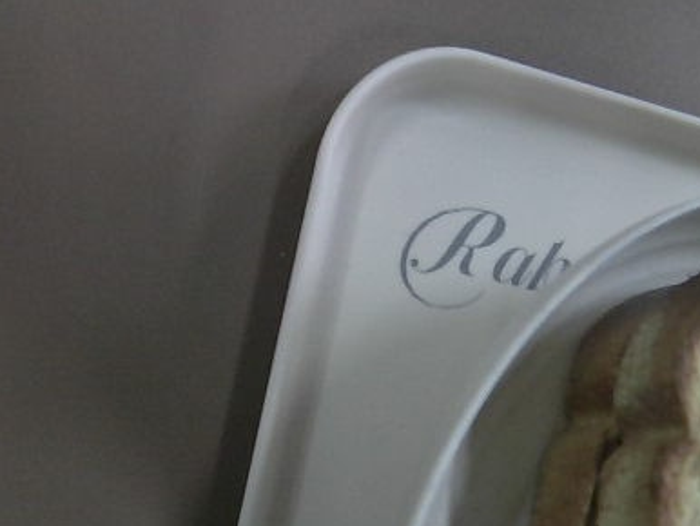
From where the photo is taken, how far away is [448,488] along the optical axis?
0.569 ft

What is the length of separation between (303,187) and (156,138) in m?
0.038

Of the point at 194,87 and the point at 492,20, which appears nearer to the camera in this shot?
the point at 194,87

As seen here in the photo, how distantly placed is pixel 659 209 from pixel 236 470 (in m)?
0.138

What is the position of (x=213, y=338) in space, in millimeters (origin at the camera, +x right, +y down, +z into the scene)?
(-34, 19, 207)

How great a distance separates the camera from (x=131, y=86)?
0.664ft

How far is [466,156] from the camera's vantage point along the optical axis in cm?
22.7

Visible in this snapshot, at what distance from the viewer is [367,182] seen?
0.219 meters

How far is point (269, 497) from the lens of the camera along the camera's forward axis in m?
0.210

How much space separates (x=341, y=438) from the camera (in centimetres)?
21.6

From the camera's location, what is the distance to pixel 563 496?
0.171 meters

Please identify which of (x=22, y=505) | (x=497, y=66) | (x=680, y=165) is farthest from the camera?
(x=680, y=165)

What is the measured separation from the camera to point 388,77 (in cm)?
21.6

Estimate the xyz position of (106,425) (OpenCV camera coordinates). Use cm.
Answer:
(-5.9, 3.9, 19.9)

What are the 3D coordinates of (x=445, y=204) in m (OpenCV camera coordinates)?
(0.025, -0.016, 0.225)

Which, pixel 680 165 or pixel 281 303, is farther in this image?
pixel 680 165

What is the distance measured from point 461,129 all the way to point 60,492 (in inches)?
5.38

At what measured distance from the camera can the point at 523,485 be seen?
0.177 metres

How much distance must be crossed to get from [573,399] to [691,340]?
1.18 inches

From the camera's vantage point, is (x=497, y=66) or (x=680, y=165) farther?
(x=680, y=165)

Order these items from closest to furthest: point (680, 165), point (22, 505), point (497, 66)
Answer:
1. point (22, 505)
2. point (497, 66)
3. point (680, 165)

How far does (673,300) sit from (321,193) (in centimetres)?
8.6

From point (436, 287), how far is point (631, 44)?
0.091 metres
